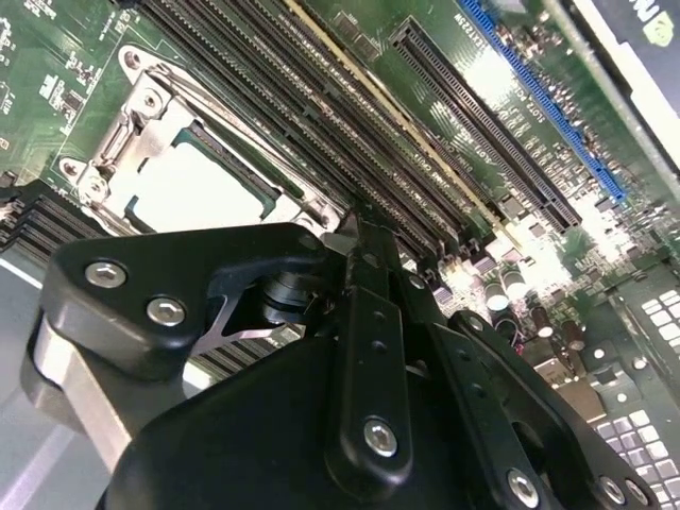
Looking at point 396,207 and point 244,481, the camera sits closer to point 244,481.
Looking at point 206,395 and point 632,347, the camera sits closer to point 206,395.
Along the camera's viewing axis, the cover near 133,123 is 6 inches out.
The segment joining point 281,57 and the cover near 133,123 has a length of 2 inches.
In the real scene, point 198,146 and point 632,347 are separated by 7 inches, point to point.
In the real scene, point 38,21 and point 396,207 are separated by 5 inches, point to point.
